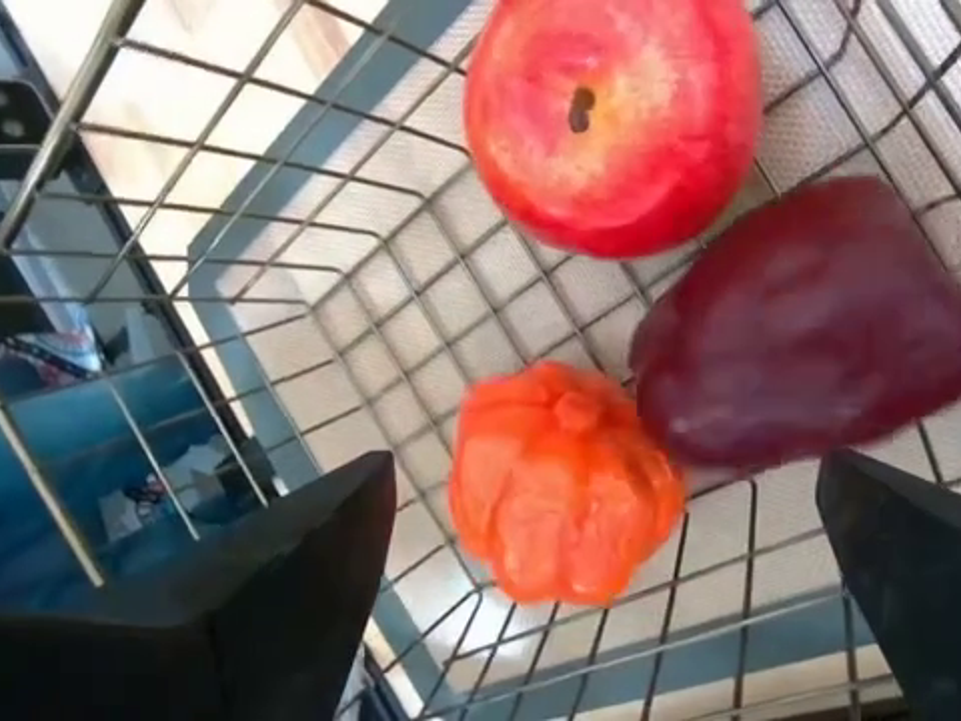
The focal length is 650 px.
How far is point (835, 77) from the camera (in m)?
0.187
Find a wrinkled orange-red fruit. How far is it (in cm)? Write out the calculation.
Pixel: (565, 491)
Endpoints: (471, 388), (635, 570)
Apparent span = sqrt((635 - 471)^2 + (570 - 388)^2) = 245 px
Real span ≈ 7.3 cm
Distance from the camera = focal length * real span / apparent span = 650 * 7.3 / 245 = 19.4 cm
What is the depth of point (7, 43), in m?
0.360
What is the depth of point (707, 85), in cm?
14.1
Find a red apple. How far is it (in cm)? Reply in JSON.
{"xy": [613, 117], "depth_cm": 14.5}
